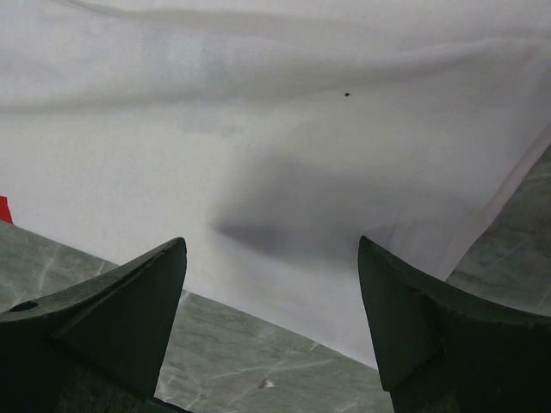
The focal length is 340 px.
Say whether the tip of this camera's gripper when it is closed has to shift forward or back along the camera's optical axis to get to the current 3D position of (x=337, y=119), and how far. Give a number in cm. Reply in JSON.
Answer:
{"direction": "back", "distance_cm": 1.9}

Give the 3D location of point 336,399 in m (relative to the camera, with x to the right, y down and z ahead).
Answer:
(0.034, 0.124, 0.213)

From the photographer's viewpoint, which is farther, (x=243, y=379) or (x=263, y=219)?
(x=243, y=379)

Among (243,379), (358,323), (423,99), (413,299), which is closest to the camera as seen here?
(413,299)

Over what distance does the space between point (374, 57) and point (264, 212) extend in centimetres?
8.0

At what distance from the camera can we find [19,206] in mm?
197

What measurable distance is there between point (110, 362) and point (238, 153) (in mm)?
91

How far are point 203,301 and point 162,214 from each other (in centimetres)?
6.0

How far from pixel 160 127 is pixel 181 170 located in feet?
0.07

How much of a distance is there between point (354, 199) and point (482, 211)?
1.99 inches

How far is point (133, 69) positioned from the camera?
0.14 meters

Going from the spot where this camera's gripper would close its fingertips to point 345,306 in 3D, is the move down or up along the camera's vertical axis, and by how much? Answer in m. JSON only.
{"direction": "down", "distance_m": 0.034}

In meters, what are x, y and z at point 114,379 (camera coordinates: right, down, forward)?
(-0.044, 0.045, 0.086)

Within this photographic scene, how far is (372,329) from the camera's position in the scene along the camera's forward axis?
0.405 ft

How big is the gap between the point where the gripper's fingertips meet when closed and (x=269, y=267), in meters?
0.03

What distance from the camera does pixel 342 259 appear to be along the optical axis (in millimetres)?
160

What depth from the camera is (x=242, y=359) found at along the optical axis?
217 millimetres

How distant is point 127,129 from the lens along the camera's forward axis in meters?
0.15

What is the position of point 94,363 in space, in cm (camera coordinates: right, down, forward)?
(-4.4, 3.7, 7.8)

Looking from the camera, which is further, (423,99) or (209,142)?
(209,142)

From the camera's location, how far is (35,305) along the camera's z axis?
0.08 m

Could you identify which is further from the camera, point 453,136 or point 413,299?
point 453,136

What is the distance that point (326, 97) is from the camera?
0.13 m

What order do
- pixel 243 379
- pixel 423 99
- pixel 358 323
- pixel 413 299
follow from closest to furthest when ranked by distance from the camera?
1. pixel 413 299
2. pixel 423 99
3. pixel 358 323
4. pixel 243 379

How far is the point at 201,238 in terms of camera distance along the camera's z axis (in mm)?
175

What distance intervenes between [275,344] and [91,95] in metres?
0.16

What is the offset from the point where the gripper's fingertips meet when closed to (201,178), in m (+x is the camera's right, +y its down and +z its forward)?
(-0.033, -0.031, 0.008)
